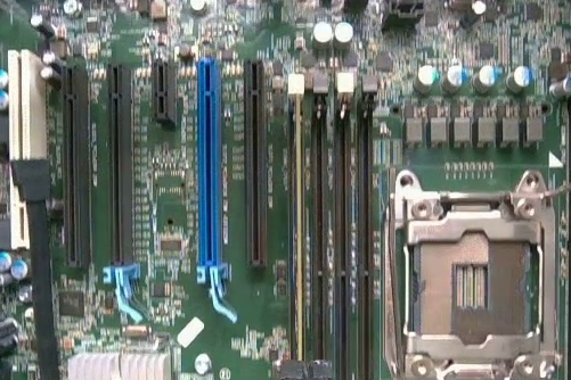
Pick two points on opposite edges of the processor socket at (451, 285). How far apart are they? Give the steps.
Actual size ≈ 7.6 cm
Endpoints: (390, 285), (555, 285)
Apparent size = 555 - 390 = 165 px
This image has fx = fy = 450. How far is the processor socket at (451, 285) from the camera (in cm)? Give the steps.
Distance from the camera = focal length * actual size / apparent size = 450 * 7.6 / 165 = 20.7 cm
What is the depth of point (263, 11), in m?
0.202
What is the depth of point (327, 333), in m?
0.201
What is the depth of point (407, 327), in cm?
20.0
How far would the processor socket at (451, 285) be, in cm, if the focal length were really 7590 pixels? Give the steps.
Distance from the camera = focal length * actual size / apparent size = 7590 * 7.6 / 165 = 349.6 cm
